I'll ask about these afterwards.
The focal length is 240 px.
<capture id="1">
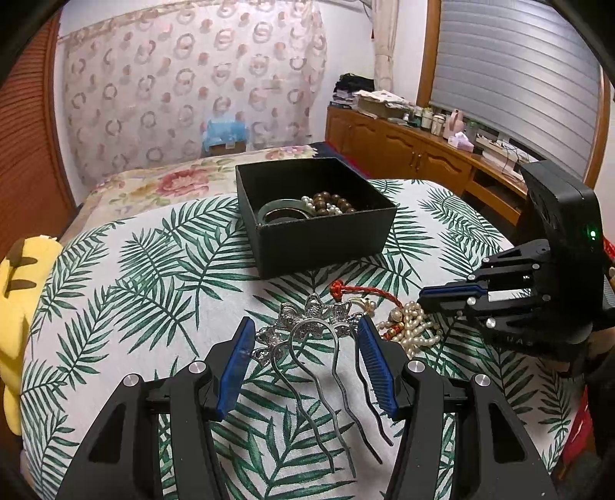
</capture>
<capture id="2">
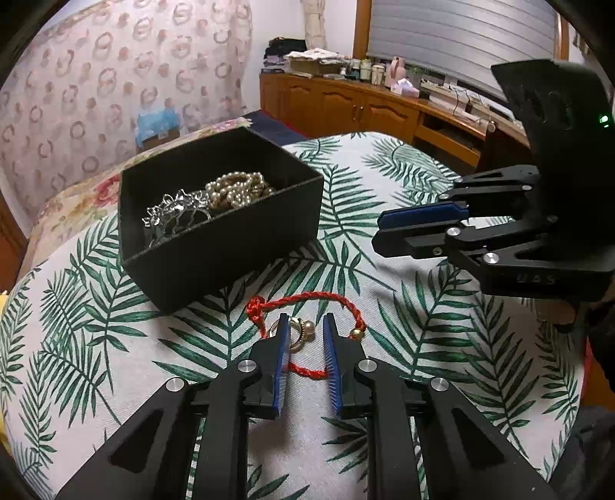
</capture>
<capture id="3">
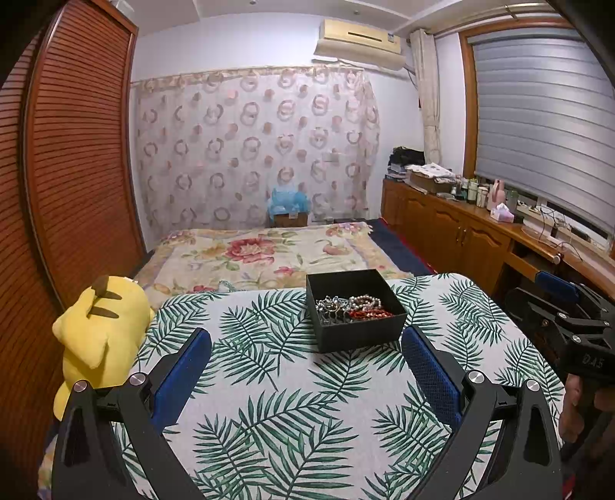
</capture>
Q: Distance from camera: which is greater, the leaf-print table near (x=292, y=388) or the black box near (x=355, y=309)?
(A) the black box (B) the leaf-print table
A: (A)
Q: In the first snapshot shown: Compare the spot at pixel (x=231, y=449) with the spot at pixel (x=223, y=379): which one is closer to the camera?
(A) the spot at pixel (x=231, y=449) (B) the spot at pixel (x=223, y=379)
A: (B)
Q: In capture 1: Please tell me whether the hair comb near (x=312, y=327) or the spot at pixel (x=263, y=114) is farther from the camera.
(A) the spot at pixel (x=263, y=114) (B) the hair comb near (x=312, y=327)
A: (A)
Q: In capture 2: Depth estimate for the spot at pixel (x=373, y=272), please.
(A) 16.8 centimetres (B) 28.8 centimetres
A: (A)
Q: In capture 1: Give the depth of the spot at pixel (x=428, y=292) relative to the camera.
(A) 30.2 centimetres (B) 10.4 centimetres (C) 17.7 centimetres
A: (C)
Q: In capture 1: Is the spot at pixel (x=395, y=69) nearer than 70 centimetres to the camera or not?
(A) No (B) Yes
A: (A)
